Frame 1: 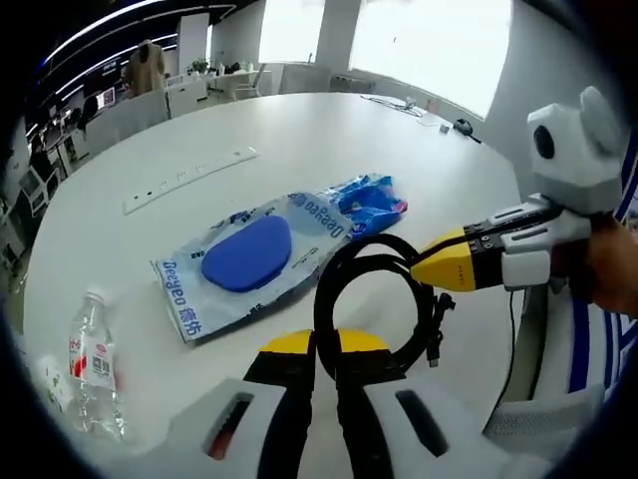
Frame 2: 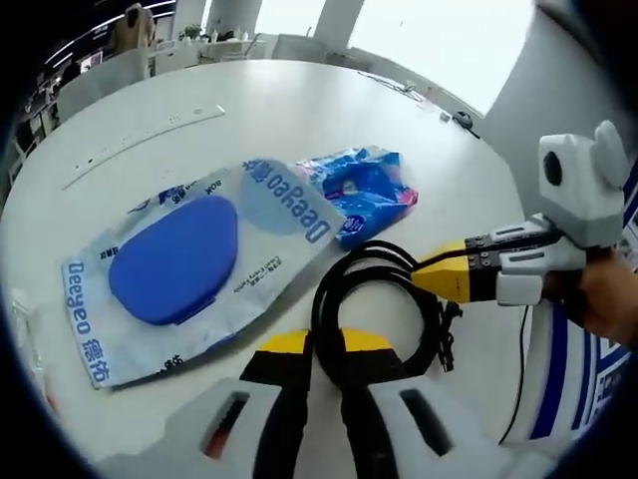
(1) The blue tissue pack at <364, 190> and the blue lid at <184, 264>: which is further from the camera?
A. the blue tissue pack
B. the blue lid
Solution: A
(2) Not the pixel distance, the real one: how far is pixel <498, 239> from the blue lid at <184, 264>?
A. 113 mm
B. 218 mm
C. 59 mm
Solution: B
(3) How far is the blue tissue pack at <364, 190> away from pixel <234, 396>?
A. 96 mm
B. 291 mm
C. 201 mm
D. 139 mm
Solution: C
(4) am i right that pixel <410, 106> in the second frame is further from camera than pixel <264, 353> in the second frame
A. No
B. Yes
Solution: B
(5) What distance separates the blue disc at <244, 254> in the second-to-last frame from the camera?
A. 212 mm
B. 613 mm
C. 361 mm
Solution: A
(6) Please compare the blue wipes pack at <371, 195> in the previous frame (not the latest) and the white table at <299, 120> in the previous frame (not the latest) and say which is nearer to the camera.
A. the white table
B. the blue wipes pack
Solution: B
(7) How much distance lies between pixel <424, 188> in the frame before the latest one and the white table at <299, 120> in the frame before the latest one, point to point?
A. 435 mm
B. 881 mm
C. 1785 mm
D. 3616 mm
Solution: A
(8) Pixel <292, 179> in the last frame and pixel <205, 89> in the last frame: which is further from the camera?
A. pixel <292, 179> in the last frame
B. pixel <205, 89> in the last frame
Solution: B
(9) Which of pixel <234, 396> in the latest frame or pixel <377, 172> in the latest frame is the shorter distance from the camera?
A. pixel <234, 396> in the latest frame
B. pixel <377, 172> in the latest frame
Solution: A
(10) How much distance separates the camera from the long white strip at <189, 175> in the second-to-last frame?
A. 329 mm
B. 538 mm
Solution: A
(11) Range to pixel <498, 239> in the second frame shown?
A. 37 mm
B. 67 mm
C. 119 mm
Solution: C
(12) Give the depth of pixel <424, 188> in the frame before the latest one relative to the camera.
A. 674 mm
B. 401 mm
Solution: B
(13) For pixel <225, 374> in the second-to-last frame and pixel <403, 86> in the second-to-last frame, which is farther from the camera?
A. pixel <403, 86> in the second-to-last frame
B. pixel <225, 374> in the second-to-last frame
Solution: A
